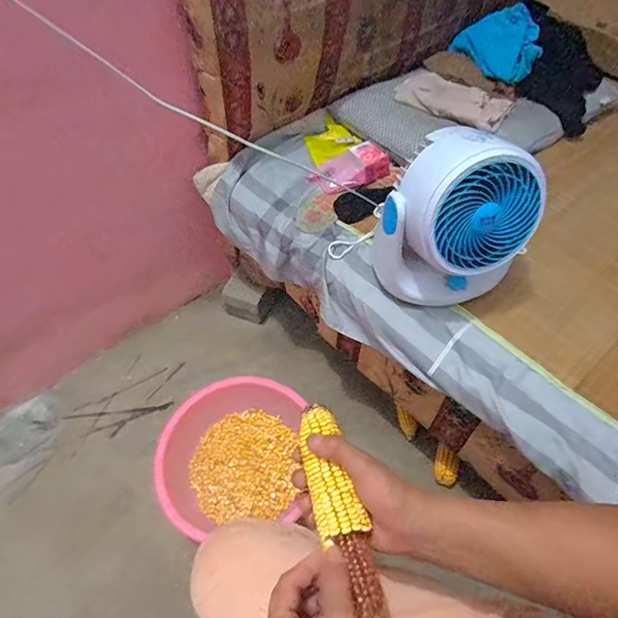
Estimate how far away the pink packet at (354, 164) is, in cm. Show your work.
Edges: (320, 186), (385, 153)
Physical span: about 16.1 cm
Span in the image = sqrt((385 - 320)^2 + (186 - 153)^2) = 73 px
Focal length: about 410 px
Depth = focal length * physical span / span in the image = 410 * 16.1 / 73 = 90.4 cm
